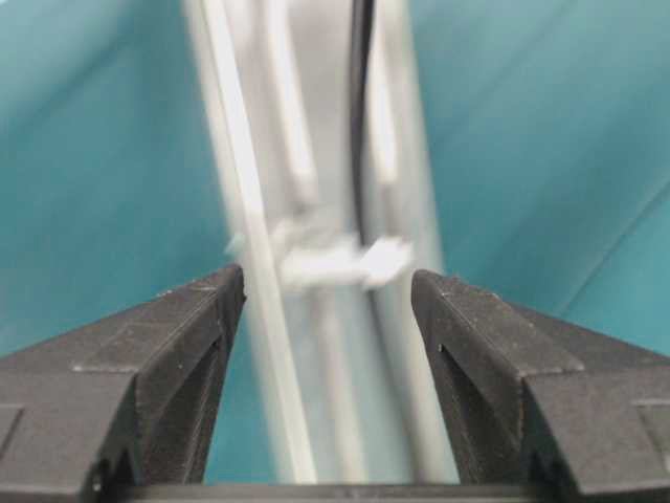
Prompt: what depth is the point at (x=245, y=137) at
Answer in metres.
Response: 0.202

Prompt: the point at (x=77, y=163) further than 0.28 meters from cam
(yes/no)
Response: No.

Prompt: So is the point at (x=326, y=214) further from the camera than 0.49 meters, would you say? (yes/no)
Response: No.

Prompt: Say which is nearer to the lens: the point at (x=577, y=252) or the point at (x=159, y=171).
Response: point at (x=159, y=171)

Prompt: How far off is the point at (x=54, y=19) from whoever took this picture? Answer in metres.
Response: 0.196

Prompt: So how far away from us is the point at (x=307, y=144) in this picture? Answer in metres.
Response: 0.212

